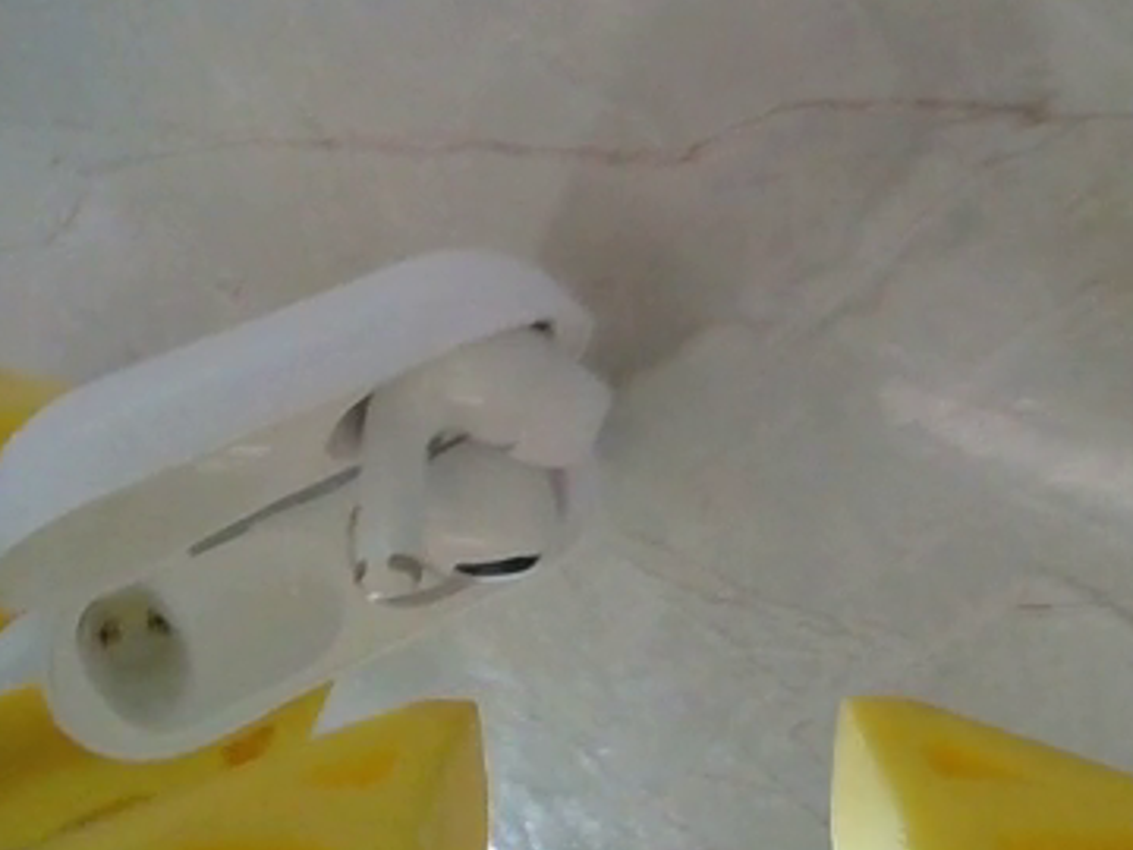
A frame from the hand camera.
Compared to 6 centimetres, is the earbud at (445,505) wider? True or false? false
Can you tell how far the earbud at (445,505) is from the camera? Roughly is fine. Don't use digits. twelve centimetres
